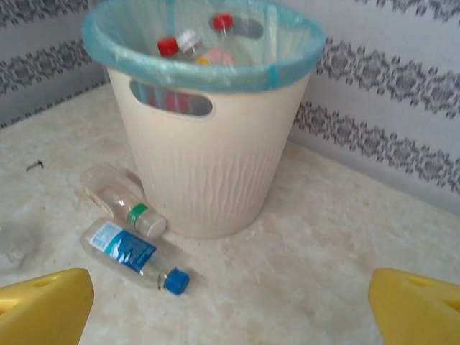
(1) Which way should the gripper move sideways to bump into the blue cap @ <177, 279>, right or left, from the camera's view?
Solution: left
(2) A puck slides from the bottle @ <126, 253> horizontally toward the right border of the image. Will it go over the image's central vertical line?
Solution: yes
